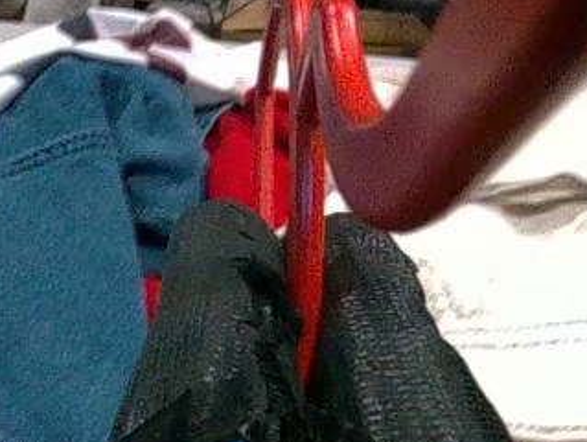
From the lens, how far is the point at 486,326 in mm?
217

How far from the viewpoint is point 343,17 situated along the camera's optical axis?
3.03 inches

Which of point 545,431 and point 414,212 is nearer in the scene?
point 414,212

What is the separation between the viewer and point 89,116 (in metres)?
0.285

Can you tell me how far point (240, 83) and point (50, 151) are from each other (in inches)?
5.12

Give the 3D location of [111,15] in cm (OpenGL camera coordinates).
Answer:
(-10.0, 11.2, -39.1)

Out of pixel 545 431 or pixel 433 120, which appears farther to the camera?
pixel 545 431

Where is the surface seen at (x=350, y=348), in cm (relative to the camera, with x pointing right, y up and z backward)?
(0.5, -1.1, -6.8)

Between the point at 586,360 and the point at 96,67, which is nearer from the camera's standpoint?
the point at 586,360

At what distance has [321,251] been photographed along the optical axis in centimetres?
7.7

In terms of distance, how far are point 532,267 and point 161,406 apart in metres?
0.210

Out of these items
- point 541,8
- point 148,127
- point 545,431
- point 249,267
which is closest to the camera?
point 541,8

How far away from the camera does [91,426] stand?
19.8 cm

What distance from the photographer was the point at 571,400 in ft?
0.677

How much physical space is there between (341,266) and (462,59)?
31 mm

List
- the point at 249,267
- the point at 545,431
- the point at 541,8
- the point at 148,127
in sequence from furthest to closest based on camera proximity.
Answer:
the point at 148,127 → the point at 545,431 → the point at 249,267 → the point at 541,8

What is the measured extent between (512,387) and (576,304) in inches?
1.87

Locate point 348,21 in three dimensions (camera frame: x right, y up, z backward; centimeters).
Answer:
(0.6, 2.1, -7.7)

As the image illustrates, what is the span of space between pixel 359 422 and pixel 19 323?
173 mm

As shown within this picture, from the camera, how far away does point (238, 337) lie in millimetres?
62

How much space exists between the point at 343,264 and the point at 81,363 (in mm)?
154

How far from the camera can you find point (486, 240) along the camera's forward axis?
261mm

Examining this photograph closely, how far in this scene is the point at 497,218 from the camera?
0.914 feet
